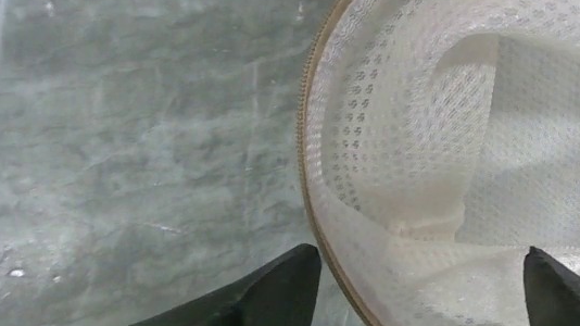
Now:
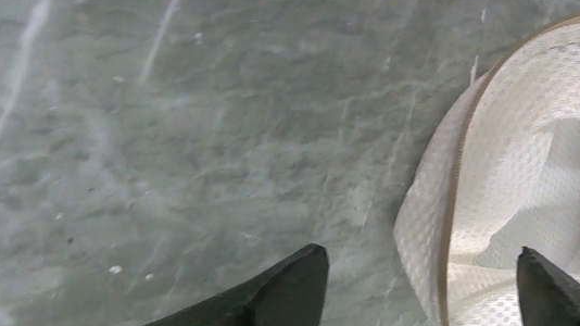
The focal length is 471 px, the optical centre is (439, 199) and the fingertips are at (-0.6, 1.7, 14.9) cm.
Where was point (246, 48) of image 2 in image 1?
[112, 15]
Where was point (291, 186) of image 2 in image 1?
[205, 168]
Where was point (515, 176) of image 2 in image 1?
[449, 126]
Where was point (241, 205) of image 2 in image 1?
[149, 195]
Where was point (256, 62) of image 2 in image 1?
[130, 30]
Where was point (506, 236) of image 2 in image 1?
[497, 204]
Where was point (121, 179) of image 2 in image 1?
out of view
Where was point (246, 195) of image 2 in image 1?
[151, 183]
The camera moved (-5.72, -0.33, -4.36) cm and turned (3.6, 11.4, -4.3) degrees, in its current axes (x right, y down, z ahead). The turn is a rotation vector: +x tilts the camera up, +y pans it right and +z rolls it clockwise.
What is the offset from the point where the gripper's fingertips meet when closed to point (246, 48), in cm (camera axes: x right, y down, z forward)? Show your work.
Same point in image 1: (112, 15)
Lens distortion: small
Without the rotation = (112, 15) rotated by (-3.6, -11.4, 4.3) degrees = (-22, -12)
Disparity in x = -22 - 246 = -268 px
Pixels from centre = -22 - 439 = -461 px
Depth = (focal length * move right - pixels from centre * move ahead) / disparity = (471 * (-5.72) - (-461) * (-4.36)) / (-268) = (-2694.12 - 2009.96) / (-268) = -4704.08 / (-268) = 17.6 cm
Right of the camera ≈ -7.3 cm
Down from the camera ≈ -5.7 cm
Offset = (right, down, depth) - fingertips = (-7.3, -5.7, 17.6) - (-0.6, 1.7, 14.9) = (-6.7, -7.4, 2.7) cm
If I closed now, would that point be between the fingertips? no
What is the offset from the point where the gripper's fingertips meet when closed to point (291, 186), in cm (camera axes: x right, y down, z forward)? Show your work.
Same point in image 1: (205, 168)
Lens distortion: small
Without the rotation = (205, 168) rotated by (-3.6, -11.4, 4.3) degrees = (77, 172)
Disparity in x = 77 - 291 = -214 px
Pixels from centre = 77 - 439 = -362 px
Depth = (focal length * move right - pixels from centre * move ahead) / disparity = (471 * (-5.72) - (-362) * (-4.36)) / (-214) = (-2694.12 - 1578.32) / (-214) = -4272.44 / (-214) = 20.0 cm
Right of the camera = (x - centre x) * depth / focal length = (291 - 439) * 20.0 / 471 = -6.3 cm
Down from the camera = (y - centre y) * depth / focal length = (186 - 199) * 20.0 / 471 = -0.6 cm
Offset = (right, down, depth) - fingertips = (-6.3, -0.6, 20.0) - (-0.6, 1.7, 14.9) = (-5.7, -2.3, 5.1) cm
If I closed now, would that point be between the fingertips? no
